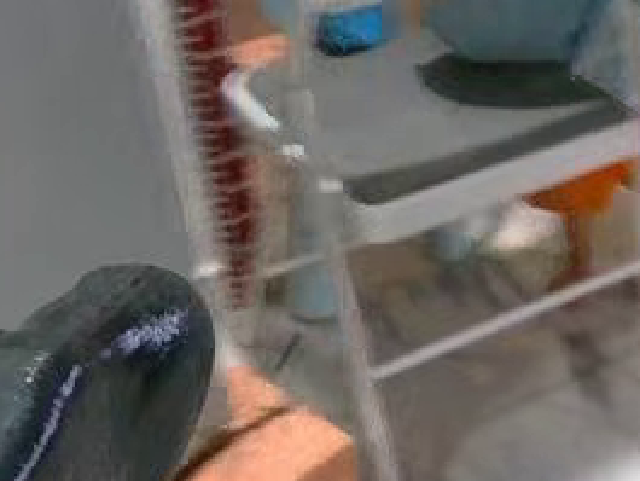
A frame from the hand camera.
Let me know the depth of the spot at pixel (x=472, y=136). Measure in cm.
The camera is 103.8 cm from the spot at pixel (x=472, y=136).
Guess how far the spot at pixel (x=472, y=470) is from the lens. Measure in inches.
It's about 45.8 in away.
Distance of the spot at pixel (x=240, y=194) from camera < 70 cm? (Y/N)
N
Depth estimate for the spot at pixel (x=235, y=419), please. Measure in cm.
Depth: 100.1 cm.
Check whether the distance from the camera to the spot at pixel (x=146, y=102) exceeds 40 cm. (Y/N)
Y
